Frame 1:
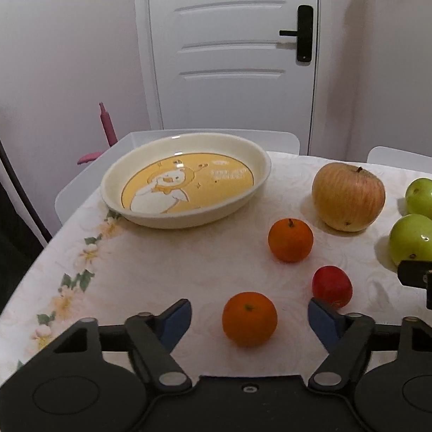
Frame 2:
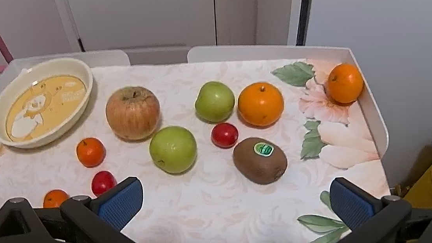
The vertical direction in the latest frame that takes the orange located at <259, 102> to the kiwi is down.
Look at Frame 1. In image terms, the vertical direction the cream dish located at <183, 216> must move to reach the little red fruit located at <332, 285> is down.
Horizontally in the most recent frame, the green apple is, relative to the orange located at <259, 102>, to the left.
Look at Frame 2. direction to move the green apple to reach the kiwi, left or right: right
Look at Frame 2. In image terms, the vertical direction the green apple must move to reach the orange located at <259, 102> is up.
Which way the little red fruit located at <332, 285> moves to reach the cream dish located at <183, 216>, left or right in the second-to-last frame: left.
